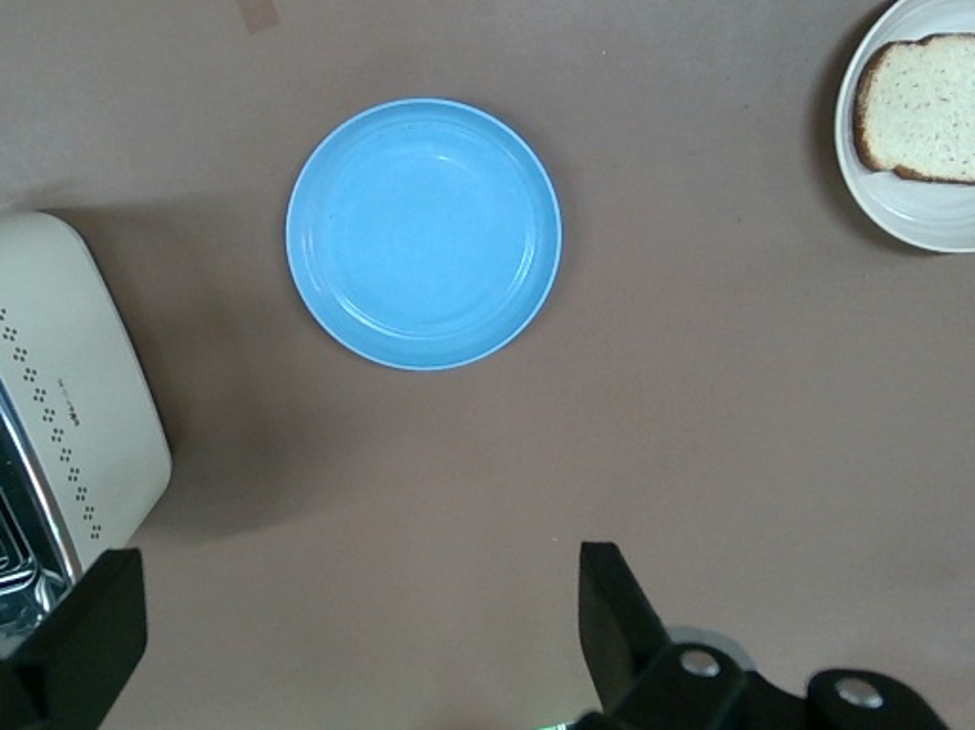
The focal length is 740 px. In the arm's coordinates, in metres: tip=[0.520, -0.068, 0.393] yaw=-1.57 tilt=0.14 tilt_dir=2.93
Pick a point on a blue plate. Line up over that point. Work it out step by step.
Blue plate: at (422, 222)
Going straight down, the gripper lands at: (415, 248)
Error right in the image ~ 0.005 m
Error up in the image ~ 0.019 m
Image right, in the arm's axes = (cos(yaw), sin(yaw)) = (cos(-1.57), sin(-1.57)) = (0.001, -1.000)
Image up, in the arm's axes = (-sin(yaw), cos(yaw)) = (1.000, 0.001)
Move = error right * image right + error up * image up = 0.005 * (0.001, -1.000) + 0.019 * (1.000, 0.001) = (0.019, -0.005) m
Goal = tip + move = (0.520, -0.068) + (0.019, -0.005) = (0.539, -0.073) m
Distance to move = sqrt(0.019**2 + (-0.005)**2) = 0.01965 m
Lined up already (within 0.02 m)? 0.01965 < 0.02, so yes
